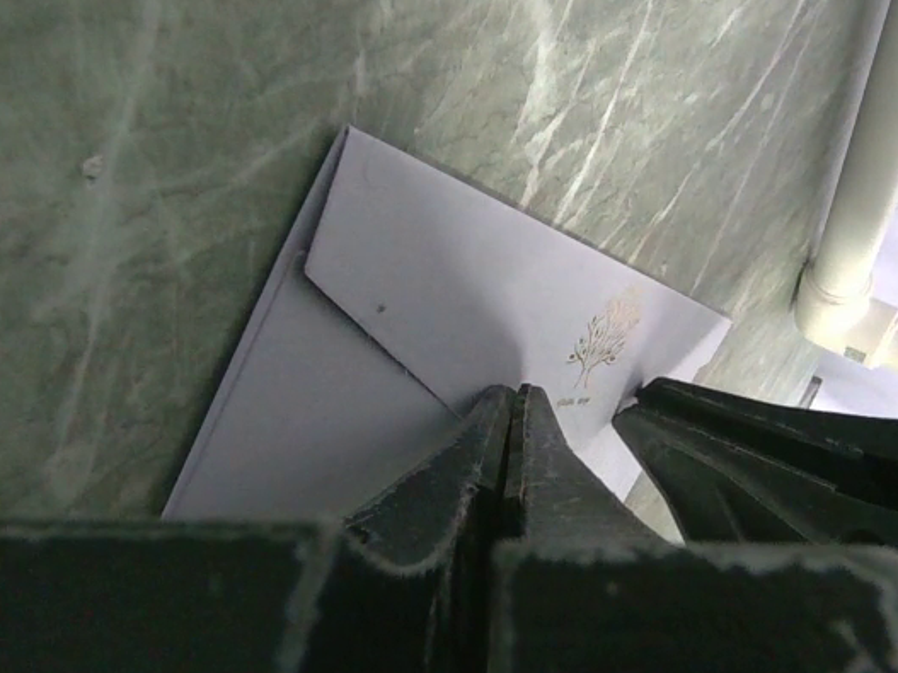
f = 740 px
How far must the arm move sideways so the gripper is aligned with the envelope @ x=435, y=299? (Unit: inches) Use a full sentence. The lateral move that lines the hand up with the envelope @ x=435, y=299 is 0.4in to the left.
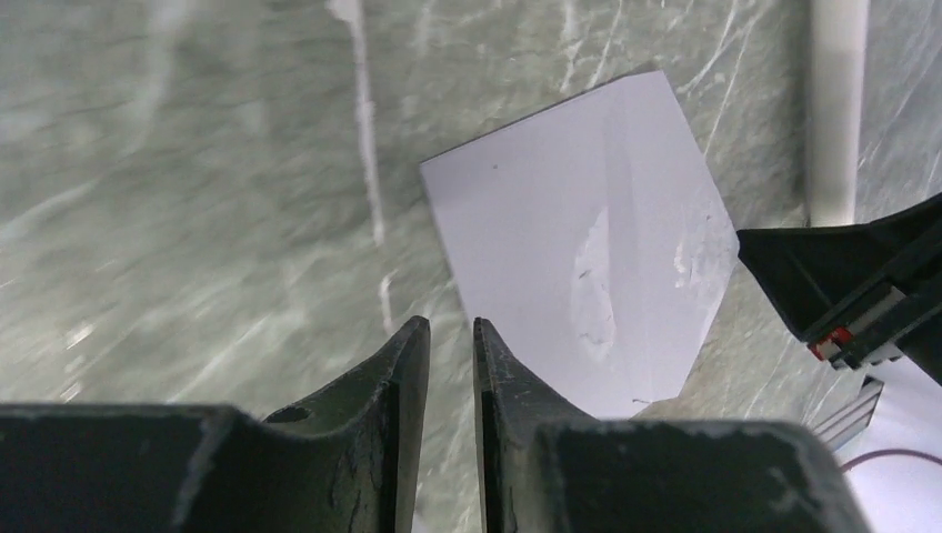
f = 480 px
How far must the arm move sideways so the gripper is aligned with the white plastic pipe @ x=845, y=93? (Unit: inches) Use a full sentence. The lateral move that lines the hand up with the white plastic pipe @ x=845, y=93 is 9.0in to the right.
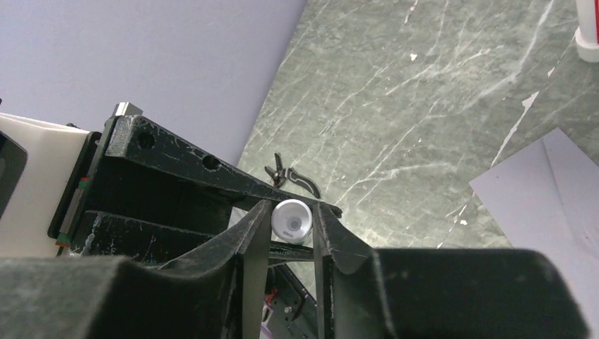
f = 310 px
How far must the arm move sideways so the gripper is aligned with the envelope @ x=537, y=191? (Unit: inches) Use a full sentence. The lateral move that lines the hand up with the envelope @ x=537, y=191 is 10.4in to the right.
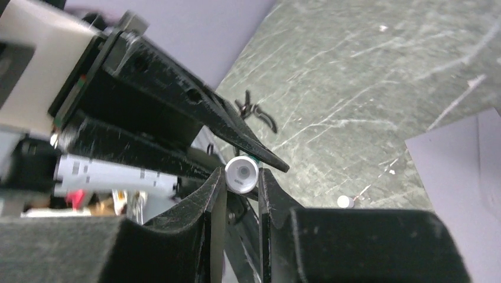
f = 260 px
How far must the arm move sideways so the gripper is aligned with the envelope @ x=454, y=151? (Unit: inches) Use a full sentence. The lateral move that lines the hand up with the envelope @ x=454, y=151 is 10.9in to the right.
